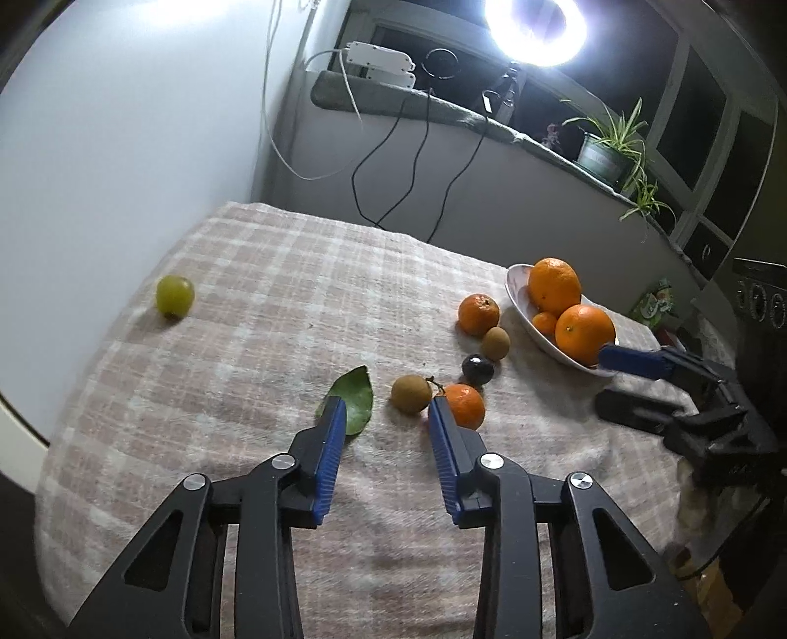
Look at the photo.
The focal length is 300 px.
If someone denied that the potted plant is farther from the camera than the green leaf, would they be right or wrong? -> wrong
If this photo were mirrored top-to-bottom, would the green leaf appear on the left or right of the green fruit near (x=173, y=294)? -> right
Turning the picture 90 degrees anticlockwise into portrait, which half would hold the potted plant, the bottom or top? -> top
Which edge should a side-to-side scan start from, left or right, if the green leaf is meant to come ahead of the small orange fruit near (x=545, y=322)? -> left
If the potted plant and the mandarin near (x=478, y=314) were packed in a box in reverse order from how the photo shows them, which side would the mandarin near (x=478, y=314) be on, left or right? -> right
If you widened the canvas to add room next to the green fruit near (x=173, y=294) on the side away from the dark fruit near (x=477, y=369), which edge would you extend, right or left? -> left
